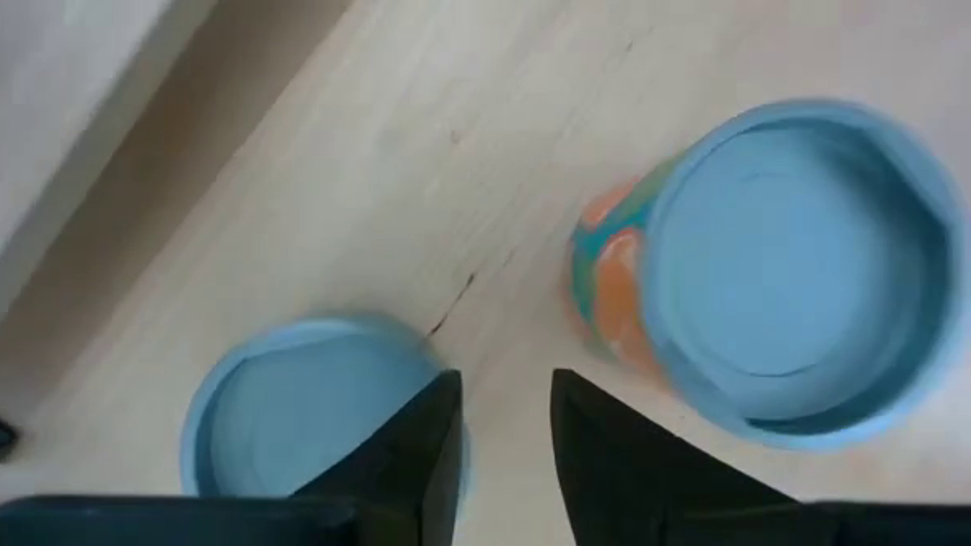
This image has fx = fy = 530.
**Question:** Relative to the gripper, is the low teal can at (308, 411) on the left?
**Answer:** Yes.

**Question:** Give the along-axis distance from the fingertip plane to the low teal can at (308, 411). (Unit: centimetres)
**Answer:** 1.9 centimetres.

